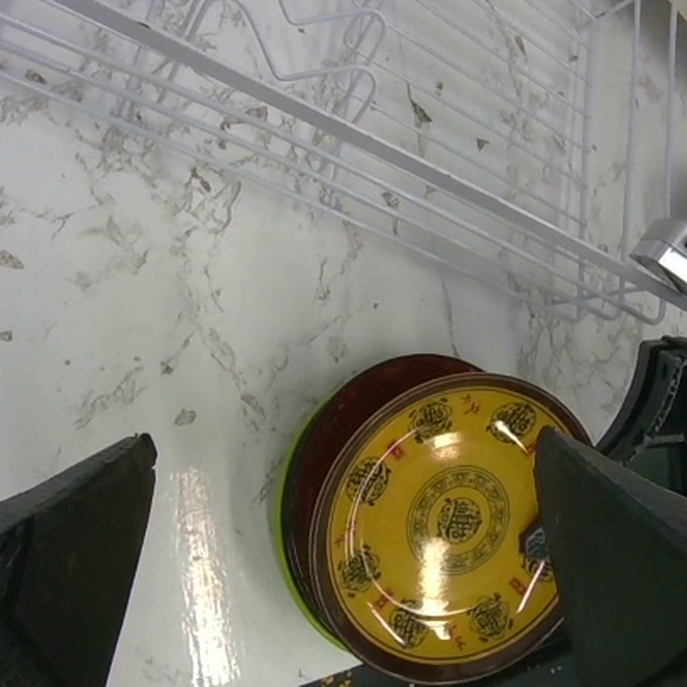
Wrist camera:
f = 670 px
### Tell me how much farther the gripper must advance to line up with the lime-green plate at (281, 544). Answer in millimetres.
56 millimetres

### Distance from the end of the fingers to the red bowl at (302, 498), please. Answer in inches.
6.5 inches

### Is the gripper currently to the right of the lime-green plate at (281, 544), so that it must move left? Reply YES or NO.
YES

